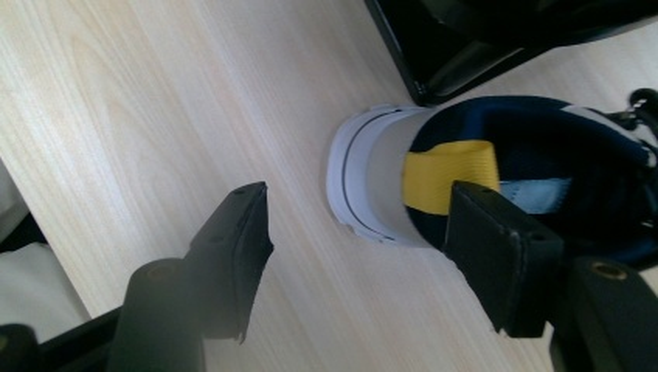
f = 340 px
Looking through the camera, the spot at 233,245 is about 2.9 inches away.
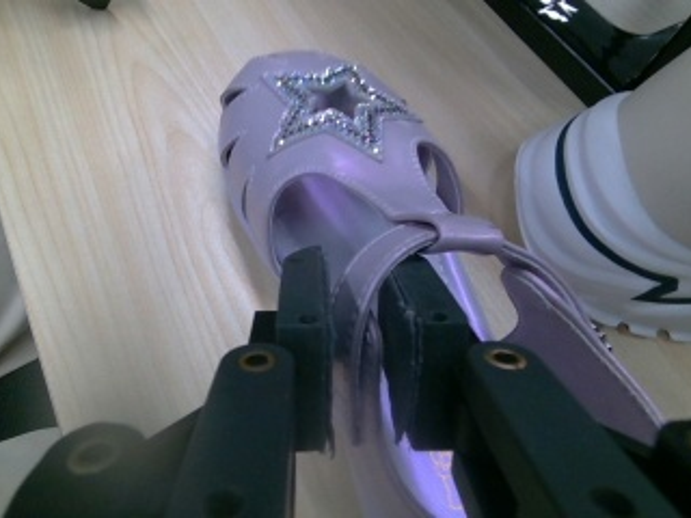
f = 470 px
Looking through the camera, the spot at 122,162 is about 7.0 inches away.
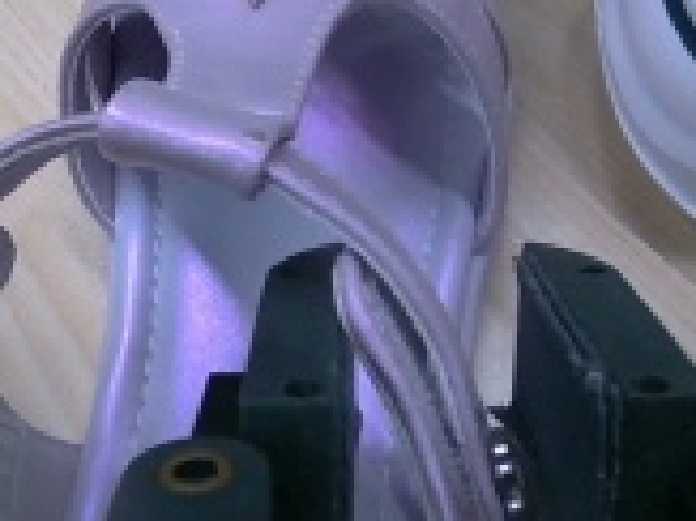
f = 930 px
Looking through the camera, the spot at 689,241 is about 6.0 inches away.
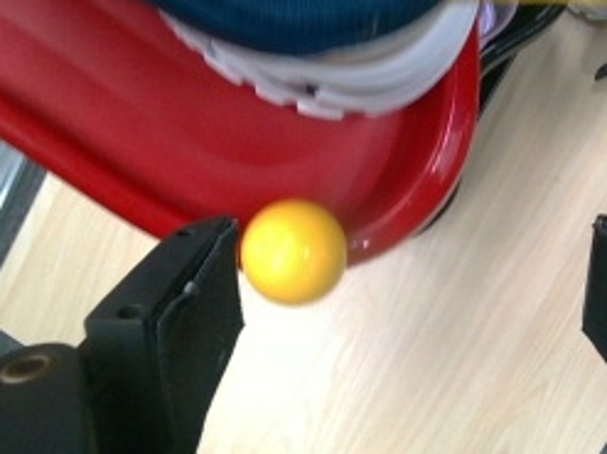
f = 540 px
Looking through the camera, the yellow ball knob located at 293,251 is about 6.0 inches away.
